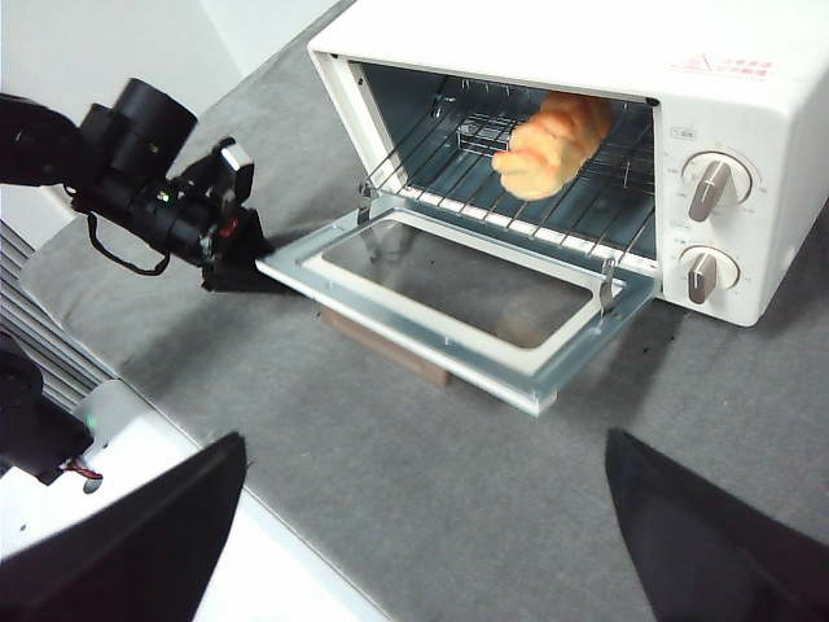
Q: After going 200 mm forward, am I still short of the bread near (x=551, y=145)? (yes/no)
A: Yes.
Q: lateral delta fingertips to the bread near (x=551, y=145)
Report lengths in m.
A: Right by 0.091 m.
